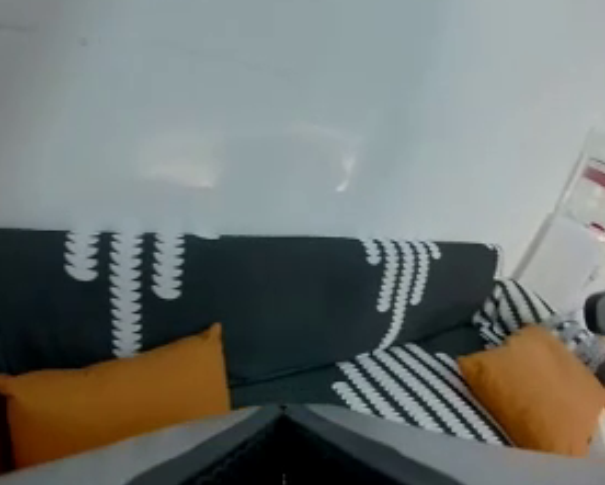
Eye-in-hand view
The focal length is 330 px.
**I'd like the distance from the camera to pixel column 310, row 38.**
48.7 cm

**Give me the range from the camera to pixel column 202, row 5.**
38.5 cm

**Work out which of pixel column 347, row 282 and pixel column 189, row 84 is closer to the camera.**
pixel column 189, row 84

